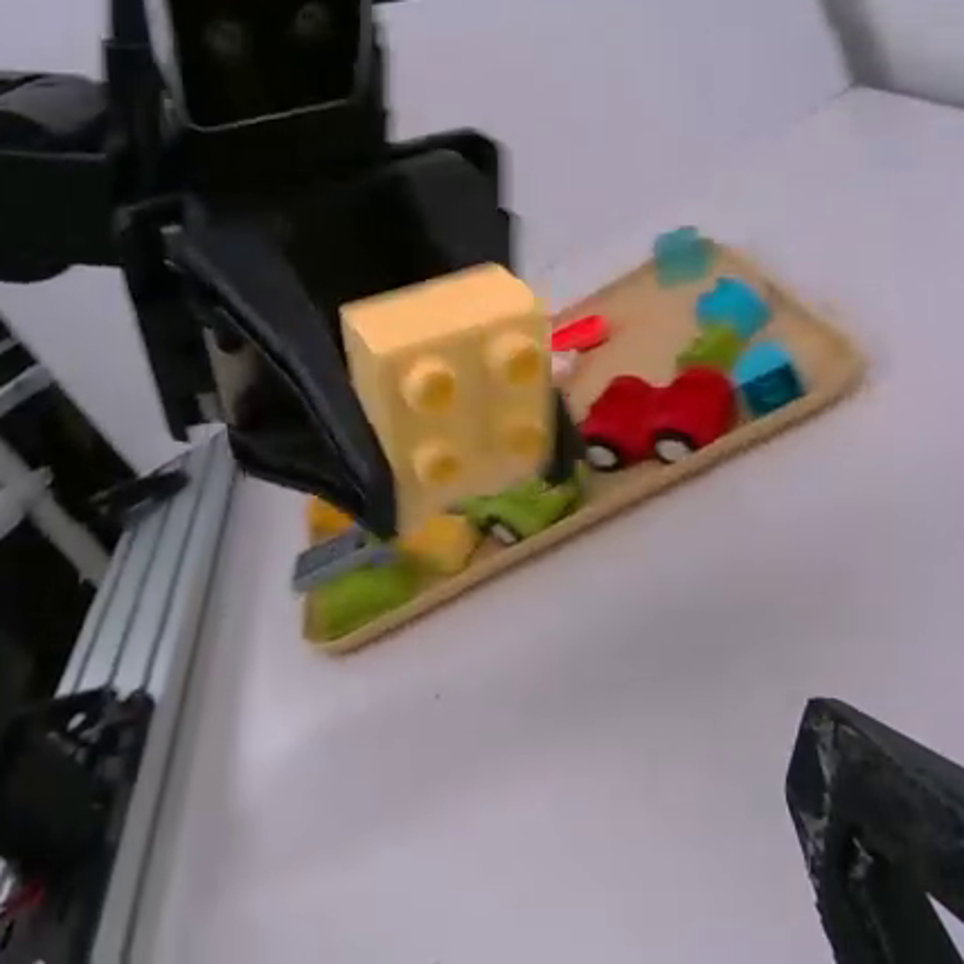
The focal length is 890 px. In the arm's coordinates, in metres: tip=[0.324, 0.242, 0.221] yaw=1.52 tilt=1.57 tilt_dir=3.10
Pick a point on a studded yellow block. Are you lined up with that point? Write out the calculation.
Studded yellow block: at (447, 354)
Spot straight below the gripper: below the image
Gap right in the image ≈ 0.023 m
Gap up in the image ≈ 0.067 m
Image right, in the arm's axes = (cos(yaw), sin(yaw)) = (cos(1.52), sin(1.52)) = (0.051, 0.999)
Image up, in the arm's axes = (-sin(yaw), cos(yaw)) = (-0.999, 0.051)
Move = gap right × image right + gap up × image up = 0.023 × (0.051, 0.999) + 0.067 × (-0.999, 0.051) = (-0.066, 0.026) m
Target = tip + move = (0.324, 0.242) + (-0.066, 0.026) = (0.258, 0.268) m
Distance to move = √((-0.066)² + 0.026²) = 0.071 m
Lined up (within 0.02 m)? 0.071 ≥ 0.02, so no
